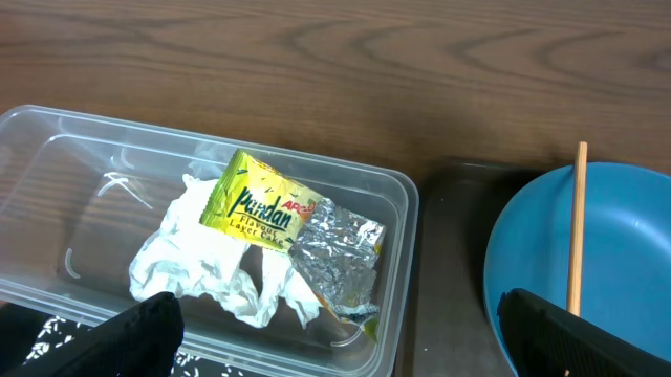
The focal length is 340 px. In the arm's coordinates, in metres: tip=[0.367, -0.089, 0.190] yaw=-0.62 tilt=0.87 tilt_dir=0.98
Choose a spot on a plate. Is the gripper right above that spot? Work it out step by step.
Plate: at (625, 300)
Going straight down, the gripper lands at: (342, 325)
Gap right in the picture ≈ 0.223 m
Gap up in the picture ≈ 0.022 m
Picture right, in the arm's axes = (cos(yaw), sin(yaw)) = (cos(-0.62), sin(-0.62)) = (0.814, -0.581)
Picture up, in the arm's axes = (-sin(yaw), cos(yaw)) = (0.581, 0.814)
Move = gap right × picture right + gap up × picture up = 0.223 × (0.814, -0.581) + 0.022 × (0.581, 0.814) = (0.194, -0.112) m
Goal = tip + move = (0.367, -0.089) + (0.194, -0.112) = (0.561, -0.201) m
Distance to move = √(0.194² + (-0.112)²) = 0.224 m
Lined up (within 0.02 m)? 0.224 ≥ 0.02, so no
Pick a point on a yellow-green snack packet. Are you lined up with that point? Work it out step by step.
Yellow-green snack packet: at (259, 208)
Going straight down, the gripper lands at: (342, 325)
Gap right in the picture ≈ -0.060 m
Gap up in the picture ≈ 0.076 m
Picture right, in the arm's axes = (cos(yaw), sin(yaw)) = (cos(-0.62), sin(-0.62)) = (0.814, -0.581)
Picture up, in the arm's axes = (-sin(yaw), cos(yaw)) = (0.581, 0.814)
Move = gap right × picture right + gap up × picture up = -0.060 × (0.814, -0.581) + 0.076 × (0.581, 0.814) = (-0.005, 0.097) m
Goal = tip + move = (0.367, -0.089) + (-0.005, 0.097) = (0.362, 0.008) m
Distance to move = √((-0.005)² + 0.097²) = 0.097 m
Lined up (within 0.02 m)? 0.097 ≥ 0.02, so no
